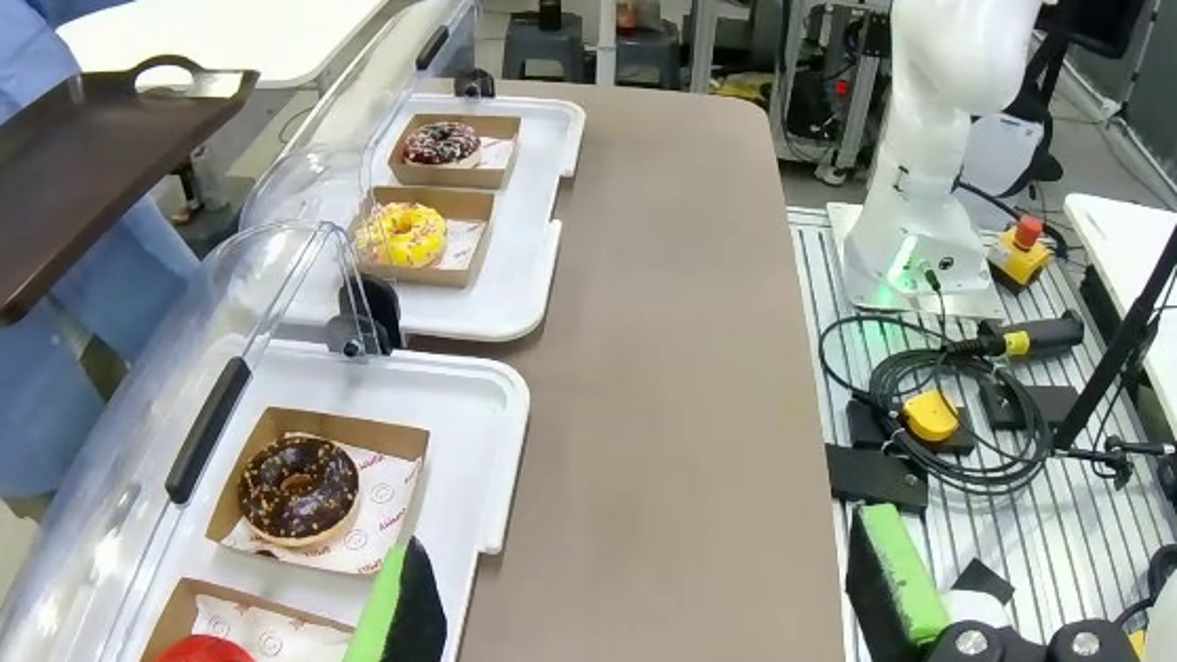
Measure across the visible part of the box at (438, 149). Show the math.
Physical size ≈ 15.0 cm
Opposite edges: (393, 147), (515, 153)
Size in the image = √((515 - 393)² + (153 - 147)²) = 122 px
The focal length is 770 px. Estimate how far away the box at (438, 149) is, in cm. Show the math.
Depth = focal length · physical size / size in the image = 770 · 15.0 / 122 = 94.7 cm
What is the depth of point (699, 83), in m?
2.261
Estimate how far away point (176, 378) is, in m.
0.421
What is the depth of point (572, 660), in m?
0.477
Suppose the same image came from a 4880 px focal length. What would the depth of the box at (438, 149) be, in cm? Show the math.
Depth = focal length · physical size / size in the image = 4880 · 15.0 / 122 = 600.0 cm
